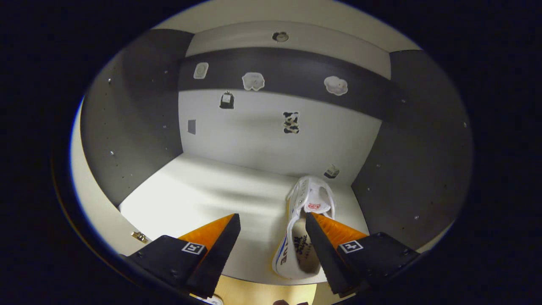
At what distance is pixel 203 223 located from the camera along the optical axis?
17.2 centimetres

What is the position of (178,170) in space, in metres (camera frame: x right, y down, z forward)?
(-0.229, 0.041, 0.277)

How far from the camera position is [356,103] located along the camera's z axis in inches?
8.70

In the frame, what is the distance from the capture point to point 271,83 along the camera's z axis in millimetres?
235

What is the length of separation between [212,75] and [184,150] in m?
0.251

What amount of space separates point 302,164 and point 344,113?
0.531 ft

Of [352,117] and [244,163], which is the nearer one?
[352,117]

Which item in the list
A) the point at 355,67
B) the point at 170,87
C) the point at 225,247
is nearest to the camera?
the point at 225,247

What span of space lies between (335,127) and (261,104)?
0.535 feet

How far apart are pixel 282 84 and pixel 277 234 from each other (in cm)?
30.2

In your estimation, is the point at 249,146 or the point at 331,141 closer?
the point at 331,141

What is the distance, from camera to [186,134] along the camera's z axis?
12.51 inches

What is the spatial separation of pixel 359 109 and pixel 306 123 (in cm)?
12.5

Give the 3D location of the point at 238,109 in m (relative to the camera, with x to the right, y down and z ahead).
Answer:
(-0.071, -0.112, 0.270)

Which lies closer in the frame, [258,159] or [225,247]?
[225,247]

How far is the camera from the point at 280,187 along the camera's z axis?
0.949 feet

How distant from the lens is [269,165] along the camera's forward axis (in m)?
0.326

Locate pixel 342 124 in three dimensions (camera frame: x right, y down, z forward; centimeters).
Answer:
(14.7, -7.4, 25.0)

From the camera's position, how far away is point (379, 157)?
0.720 ft

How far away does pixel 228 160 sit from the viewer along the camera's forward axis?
13.30 inches

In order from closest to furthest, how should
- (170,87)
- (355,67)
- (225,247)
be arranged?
(225,247) → (355,67) → (170,87)

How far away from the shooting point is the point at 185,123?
300 millimetres

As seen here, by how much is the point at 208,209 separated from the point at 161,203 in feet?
0.327
